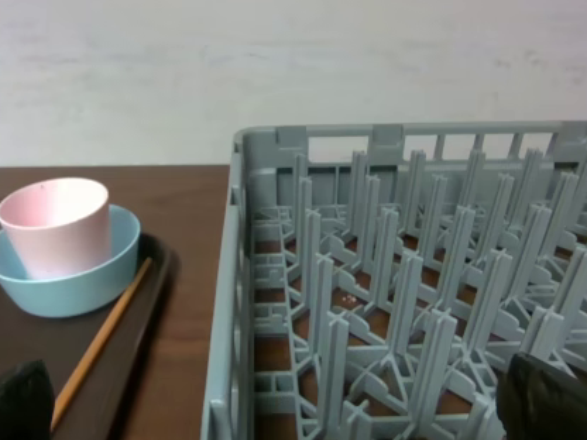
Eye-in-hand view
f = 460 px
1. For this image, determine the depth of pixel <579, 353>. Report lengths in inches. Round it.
approx. 12 in
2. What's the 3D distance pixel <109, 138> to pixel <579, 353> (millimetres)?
approx. 550 mm
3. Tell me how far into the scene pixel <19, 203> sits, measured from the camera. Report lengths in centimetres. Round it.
approx. 33 cm
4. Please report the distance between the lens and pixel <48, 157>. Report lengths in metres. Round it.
approx. 0.60 m
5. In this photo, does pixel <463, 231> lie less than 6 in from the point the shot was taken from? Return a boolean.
false
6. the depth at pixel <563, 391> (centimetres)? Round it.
approx. 8 cm
